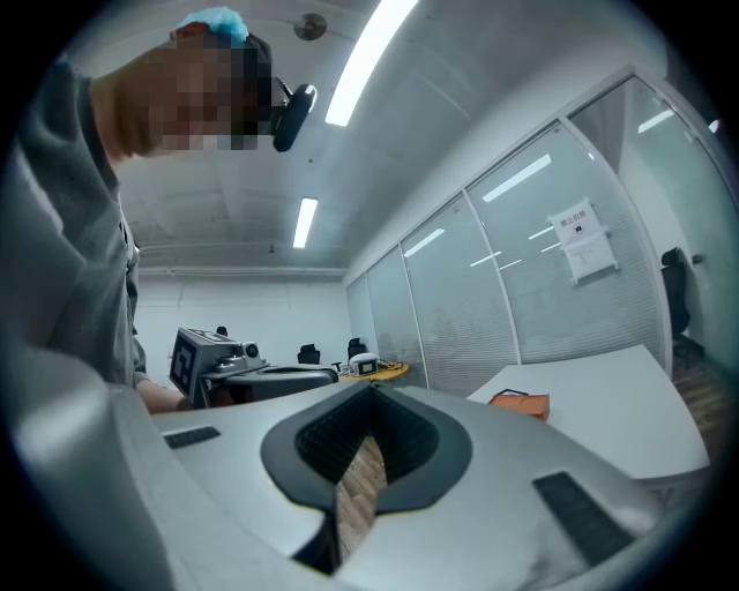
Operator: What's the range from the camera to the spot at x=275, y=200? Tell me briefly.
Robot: Looks like 270 centimetres.
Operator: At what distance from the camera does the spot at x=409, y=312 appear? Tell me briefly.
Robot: I'd estimate 223 centimetres.
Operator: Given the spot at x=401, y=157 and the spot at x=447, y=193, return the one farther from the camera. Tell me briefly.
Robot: That's the spot at x=401, y=157.
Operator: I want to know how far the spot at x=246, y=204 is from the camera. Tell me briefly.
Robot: The depth is 263 centimetres.
